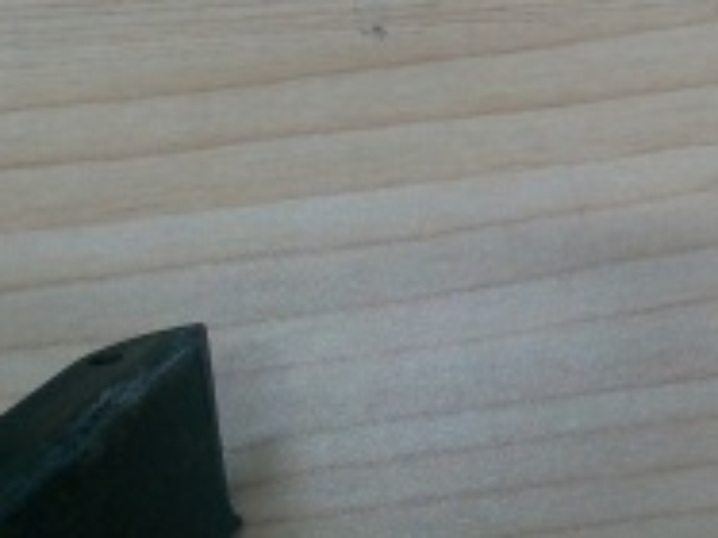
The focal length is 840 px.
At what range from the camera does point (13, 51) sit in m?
0.14

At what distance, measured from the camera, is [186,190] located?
12.5 cm

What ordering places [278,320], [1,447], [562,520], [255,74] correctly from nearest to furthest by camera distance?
[1,447] < [562,520] < [278,320] < [255,74]

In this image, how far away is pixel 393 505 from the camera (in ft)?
0.32

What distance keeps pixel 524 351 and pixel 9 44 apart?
0.09 meters

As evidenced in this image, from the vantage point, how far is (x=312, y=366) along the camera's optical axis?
0.11 meters

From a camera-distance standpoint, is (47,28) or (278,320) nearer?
(278,320)

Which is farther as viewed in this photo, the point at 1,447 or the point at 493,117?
the point at 493,117

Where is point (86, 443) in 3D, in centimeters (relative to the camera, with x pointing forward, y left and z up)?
(6.9, 2.1, -1.4)

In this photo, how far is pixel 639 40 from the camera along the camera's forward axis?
125 millimetres

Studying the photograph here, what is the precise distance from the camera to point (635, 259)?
0.351ft

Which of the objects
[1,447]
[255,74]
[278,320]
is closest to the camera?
[1,447]

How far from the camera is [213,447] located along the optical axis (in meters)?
0.09

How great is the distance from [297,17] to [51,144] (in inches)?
1.60

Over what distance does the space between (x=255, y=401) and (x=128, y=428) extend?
33mm

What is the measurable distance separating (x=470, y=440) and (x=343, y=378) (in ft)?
0.06

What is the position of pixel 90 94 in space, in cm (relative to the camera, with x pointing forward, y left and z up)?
(13.7, 3.8, 2.5)

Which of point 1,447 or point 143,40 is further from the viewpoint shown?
point 143,40

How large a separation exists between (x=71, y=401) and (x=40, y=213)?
0.192 feet

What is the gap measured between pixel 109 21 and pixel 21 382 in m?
0.06

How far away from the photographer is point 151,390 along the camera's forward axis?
0.08 m

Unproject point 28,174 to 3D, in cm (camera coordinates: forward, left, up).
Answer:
(13.0, 4.5, 1.3)

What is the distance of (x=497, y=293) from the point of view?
108 millimetres
